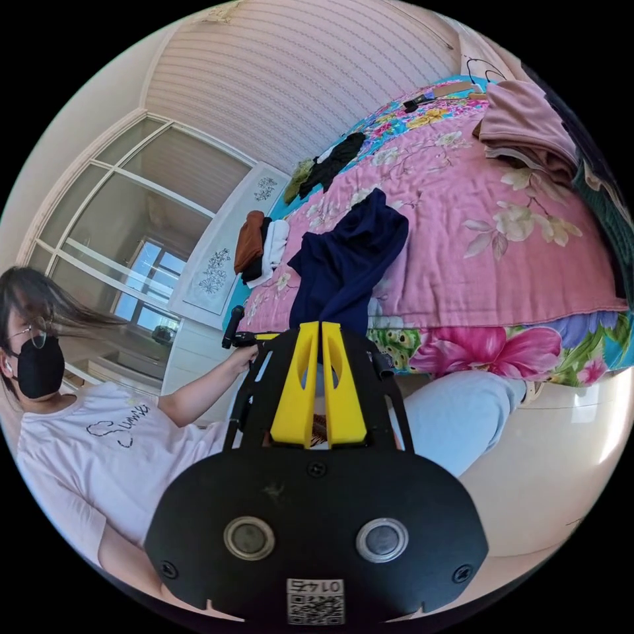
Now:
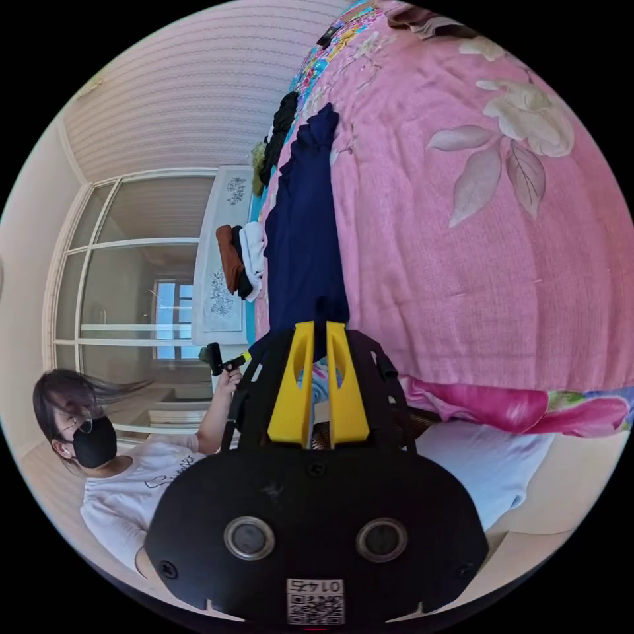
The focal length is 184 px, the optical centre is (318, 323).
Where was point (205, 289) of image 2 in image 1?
[201, 262]
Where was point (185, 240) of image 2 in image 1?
[202, 209]
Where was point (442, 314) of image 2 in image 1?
[455, 290]
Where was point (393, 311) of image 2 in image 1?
[428, 290]
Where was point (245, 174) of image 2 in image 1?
[279, 179]
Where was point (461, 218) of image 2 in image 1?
[469, 256]
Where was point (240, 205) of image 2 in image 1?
[264, 203]
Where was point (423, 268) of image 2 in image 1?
[449, 271]
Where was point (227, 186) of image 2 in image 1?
[259, 181]
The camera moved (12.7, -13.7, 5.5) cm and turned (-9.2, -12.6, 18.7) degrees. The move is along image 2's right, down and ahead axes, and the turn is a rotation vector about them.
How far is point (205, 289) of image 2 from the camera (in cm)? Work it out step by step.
Same point in image 1: (201, 262)
Lens distortion: too large to triangulate
Depth by eye ≈ 132.2 cm
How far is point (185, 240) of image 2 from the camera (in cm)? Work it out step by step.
Same point in image 1: (202, 209)
Lens distortion: too large to triangulate
Depth by eye ≈ 131.2 cm
